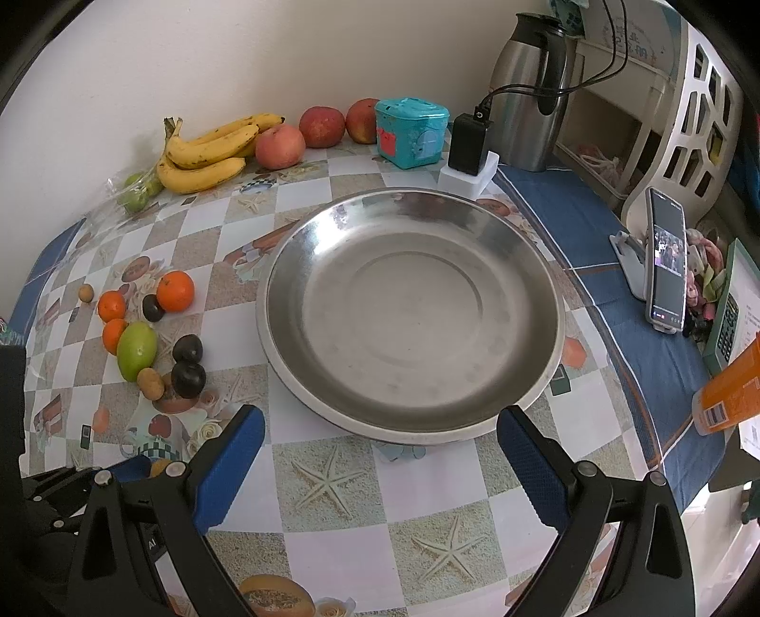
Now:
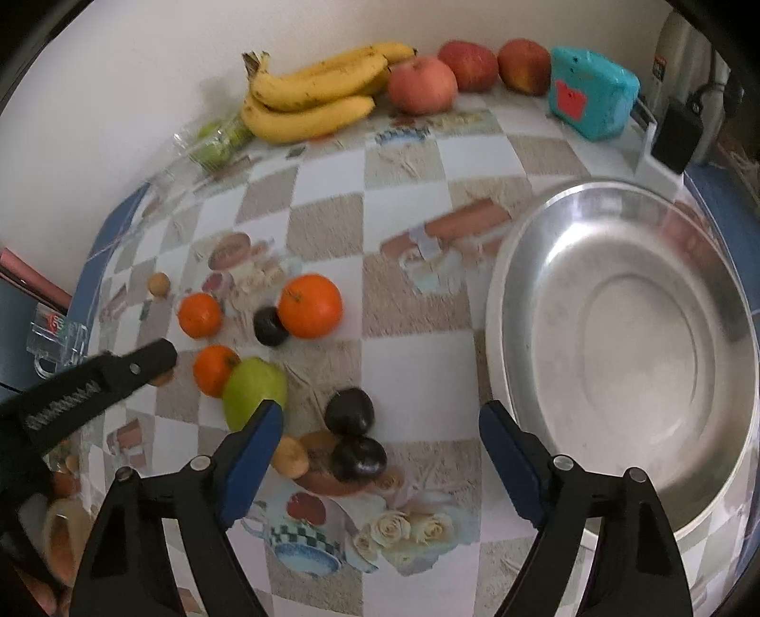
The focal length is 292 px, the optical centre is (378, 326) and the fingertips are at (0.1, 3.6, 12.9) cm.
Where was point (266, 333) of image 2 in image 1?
[149, 310]
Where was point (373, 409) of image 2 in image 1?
[202, 348]
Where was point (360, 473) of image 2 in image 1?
[185, 382]
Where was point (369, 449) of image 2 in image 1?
[193, 367]
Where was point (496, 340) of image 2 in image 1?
[262, 298]
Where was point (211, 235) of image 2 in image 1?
[125, 259]
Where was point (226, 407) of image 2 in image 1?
[119, 361]
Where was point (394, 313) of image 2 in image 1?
[224, 294]
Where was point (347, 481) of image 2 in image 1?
[184, 398]
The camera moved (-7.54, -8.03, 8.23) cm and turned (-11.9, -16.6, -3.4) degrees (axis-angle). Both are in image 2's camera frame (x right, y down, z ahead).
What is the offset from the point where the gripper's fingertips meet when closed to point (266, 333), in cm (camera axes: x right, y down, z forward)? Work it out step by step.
Match in image 1: (149, 310)
Lens distortion: too large to triangulate
Estimated depth ≈ 17.5 cm
Right of the camera ≈ -7.1 cm
Down from the camera ≈ 0.4 cm
Offset = (right, down, depth) - fingertips = (-7.1, 0.4, 17.5) - (0.1, 3.6, 12.9) = (-7.2, -3.2, 4.6) cm
If I closed now, would that point be between the fingertips? no
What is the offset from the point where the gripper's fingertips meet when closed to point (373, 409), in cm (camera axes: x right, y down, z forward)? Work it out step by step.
Match in image 1: (202, 348)
Lens distortion: large, but it mostly cancels out here
Corrected for the turn = (202, 348) rotated by (11.9, 16.6, 3.4) degrees = (303, 281)
Parallax in y = 281 - 409 = -128 px
Pixels from centre = 281 - 326 = -45 px
Depth = (focal length · move down - pixels from centre · move ahead) / parallax = (292 · (-8.03) - (-45) · 8.23) / (-128) = (-2344.76 - (-370.35)) / (-128) = -1974.41 / (-128) = 15.4 cm
Right of the camera = (x - centre x) · depth / focal length = (373 - 378) · 15.4 / 292 = -0.3 cm
Down from the camera = (y - centre y) · depth / focal length = (409 - 326) · 15.4 / 292 = 4.4 cm
Offset = (right, down, depth) - fingertips = (-0.3, 4.4, 15.4) - (0.1, 3.6, 12.9) = (-0.4, 0.8, 2.5) cm
If I closed now, would that point be between the fingertips? no
